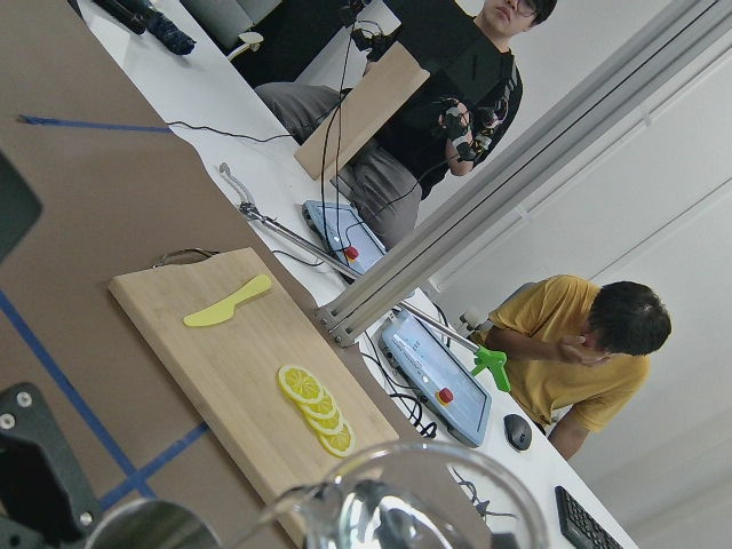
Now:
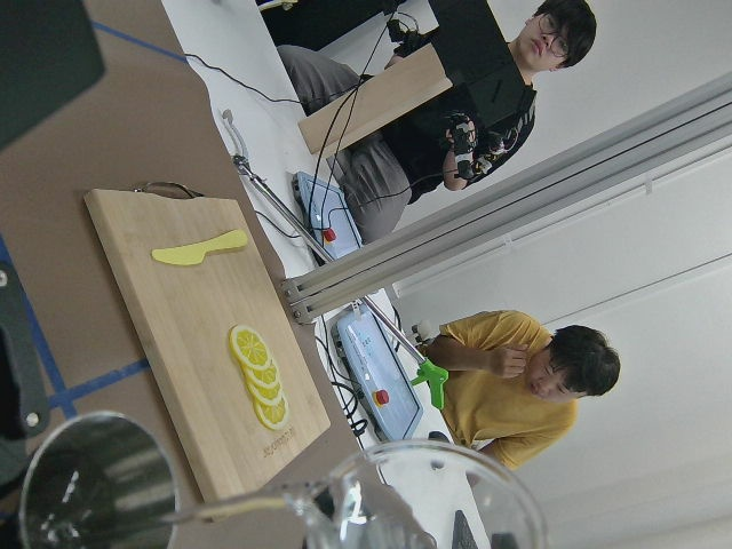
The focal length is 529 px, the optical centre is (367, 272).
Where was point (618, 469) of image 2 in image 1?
[709, 403]
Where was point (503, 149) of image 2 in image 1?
[498, 120]
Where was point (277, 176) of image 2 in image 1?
[287, 211]
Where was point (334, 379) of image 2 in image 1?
[393, 390]
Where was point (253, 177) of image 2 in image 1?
[264, 220]
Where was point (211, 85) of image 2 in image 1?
[199, 145]
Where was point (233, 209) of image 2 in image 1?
[251, 257]
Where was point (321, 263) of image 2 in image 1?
[351, 282]
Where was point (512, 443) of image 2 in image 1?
[591, 405]
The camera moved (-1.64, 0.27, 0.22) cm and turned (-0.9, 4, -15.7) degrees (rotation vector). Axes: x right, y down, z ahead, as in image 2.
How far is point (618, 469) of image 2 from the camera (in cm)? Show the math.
Match in image 1: (709, 403)
Lens distortion: small
With the camera's turn undone = (709, 403) rotated by (0.9, -4, 15.7) degrees = (614, 468)
Shift in x = 614 − 618 = -4 px, too small to triangulate
Depth ≈ 252.8 cm
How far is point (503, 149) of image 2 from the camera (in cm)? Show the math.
Match in image 1: (498, 120)
Lens distortion: small
With the camera's turn undone = (498, 120) rotated by (0.9, -4, 15.7) degrees = (497, 149)
Shift in x = 497 − 503 = -6 px, too small to triangulate
Depth ≈ 131.0 cm
